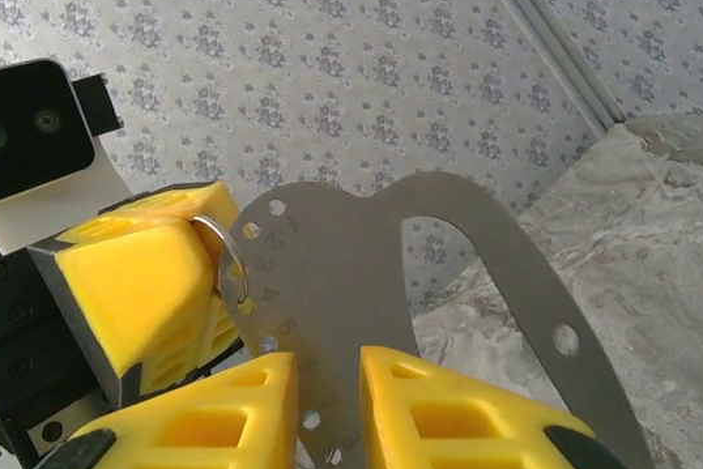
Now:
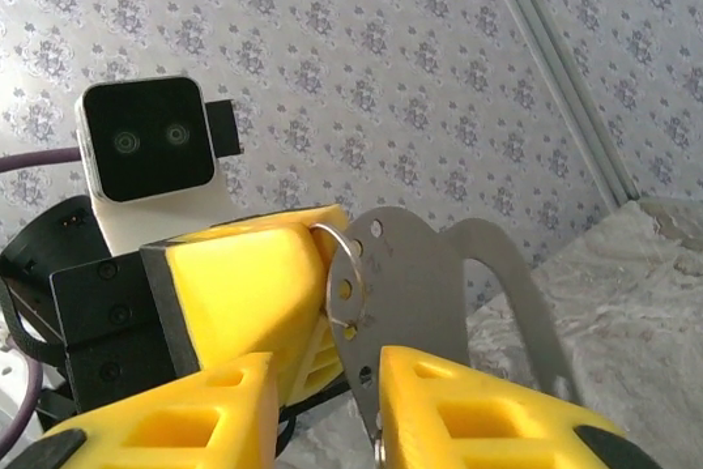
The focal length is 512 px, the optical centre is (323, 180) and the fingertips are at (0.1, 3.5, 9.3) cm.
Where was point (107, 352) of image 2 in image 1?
[14, 349]
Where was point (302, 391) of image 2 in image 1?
[210, 352]
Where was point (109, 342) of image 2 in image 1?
[13, 340]
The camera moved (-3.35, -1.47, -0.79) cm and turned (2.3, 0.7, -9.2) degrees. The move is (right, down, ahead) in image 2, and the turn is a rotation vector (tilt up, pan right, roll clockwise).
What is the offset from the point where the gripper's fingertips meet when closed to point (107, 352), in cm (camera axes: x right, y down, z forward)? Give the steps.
In image 1: (14, 349)
Lens distortion: small
With the camera's turn undone = (14, 349) rotated by (-2.3, -0.7, 9.2) degrees = (-24, 320)
Parallax in x = -24 − 107 = -131 px
Pixels from centre = -24 − 323 = -347 px
Depth = (focal length × move right − pixels from centre × move ahead) / parallax = (512 × (-3.35) − (-347) × (-0.79)) / (-131) = (-1715.2 − 274.13) / (-131) = -1989.33 / (-131) = 15.2 cm
Right of the camera = (x − centre x) × depth / focal length = (107 − 323) × 15.2 / 512 = -6.4 cm
Down from the camera = (y − centre y) × depth / focal length = (352 − 180) × 15.2 / 512 = 5.1 cm
Offset = (right, down, depth) − fingertips = (-6.4, 5.1, 15.2) − (0.1, 3.5, 9.3) = (-6.5, 1.6, 5.9) cm
Between the fingers? no
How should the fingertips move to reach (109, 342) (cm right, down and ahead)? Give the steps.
In image 1: (13, 340)
Lens distortion: small
With the camera's turn undone = (13, 340) rotated by (-2.3, -0.7, 9.2) degrees = (-23, 311)
Parallax in x = -23 − 109 = -132 px
Pixels from centre = -23 − 323 = -346 px
Depth = (focal length × move right − pixels from centre × move ahead) / parallax = (512 × (-3.35) − (-346) × (-0.79)) / (-132) = (-1715.2 − 273.34) / (-132) = -1988.54 / (-132) = 15.1 cm
Right of the camera = (x − centre x) × depth / focal length = (109 − 323) × 15.1 / 512 = -6.3 cm
Down from the camera = (y − centre y) × depth / focal length = (342 − 180) × 15.1 / 512 = 4.8 cm
Offset = (right, down, depth) − fingertips = (-6.3, 4.8, 15.1) − (0.1, 3.5, 9.3) = (-6.4, 1.3, 5.8) cm
Between the fingers? no
